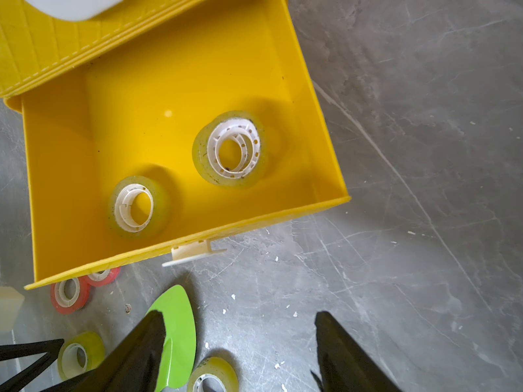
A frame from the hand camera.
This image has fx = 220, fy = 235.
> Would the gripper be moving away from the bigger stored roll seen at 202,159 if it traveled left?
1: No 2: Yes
1
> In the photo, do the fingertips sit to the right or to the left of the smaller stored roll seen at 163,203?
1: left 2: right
2
